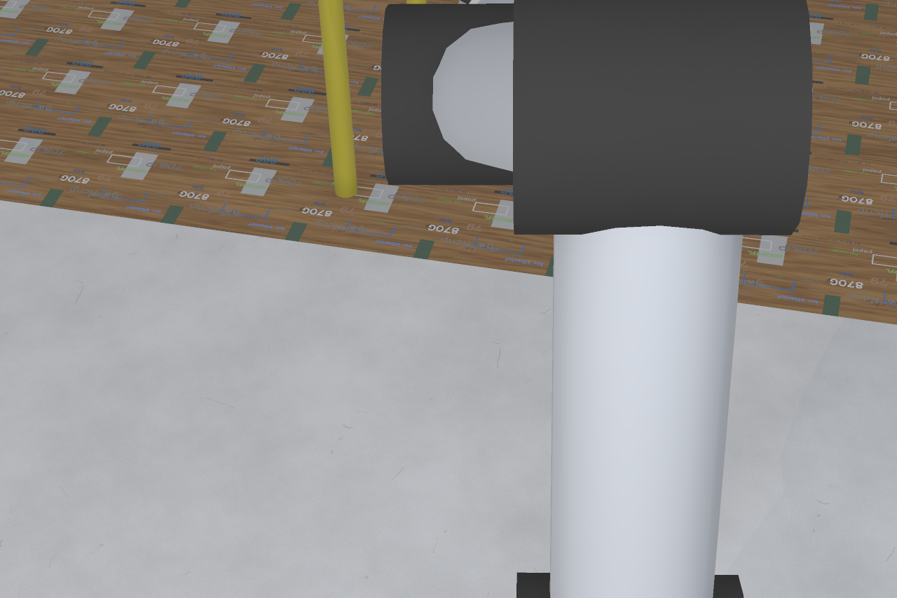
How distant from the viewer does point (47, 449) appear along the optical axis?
2.872 ft

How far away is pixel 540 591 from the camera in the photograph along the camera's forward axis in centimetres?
61.5

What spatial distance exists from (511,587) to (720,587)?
7.82 inches

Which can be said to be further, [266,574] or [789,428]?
[789,428]

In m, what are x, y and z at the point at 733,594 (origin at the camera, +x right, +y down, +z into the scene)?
(0.097, 0.101, 0.611)

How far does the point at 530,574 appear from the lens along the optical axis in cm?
62.8

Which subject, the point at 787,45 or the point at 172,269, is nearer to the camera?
the point at 787,45

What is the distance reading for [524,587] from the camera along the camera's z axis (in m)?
0.618

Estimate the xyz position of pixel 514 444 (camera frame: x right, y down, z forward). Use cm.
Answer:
(3.2, 7.1, 86.9)

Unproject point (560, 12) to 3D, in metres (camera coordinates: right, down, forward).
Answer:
(0.030, -0.076, 0.473)

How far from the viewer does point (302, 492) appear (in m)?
0.849

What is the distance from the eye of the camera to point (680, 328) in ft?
1.679

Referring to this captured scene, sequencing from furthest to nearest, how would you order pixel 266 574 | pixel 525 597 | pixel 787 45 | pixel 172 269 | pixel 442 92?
1. pixel 172 269
2. pixel 266 574
3. pixel 442 92
4. pixel 525 597
5. pixel 787 45

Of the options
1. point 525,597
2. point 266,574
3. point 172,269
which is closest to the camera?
point 525,597

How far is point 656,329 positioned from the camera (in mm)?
510

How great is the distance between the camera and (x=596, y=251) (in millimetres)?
502

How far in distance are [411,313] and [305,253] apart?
0.079 meters

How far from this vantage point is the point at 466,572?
809 millimetres

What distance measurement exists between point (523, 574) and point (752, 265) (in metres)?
1.518

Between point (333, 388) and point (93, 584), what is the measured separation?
0.161 meters

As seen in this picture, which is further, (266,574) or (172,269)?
(172,269)

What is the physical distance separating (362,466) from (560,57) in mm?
425

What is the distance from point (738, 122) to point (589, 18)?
4.8 centimetres
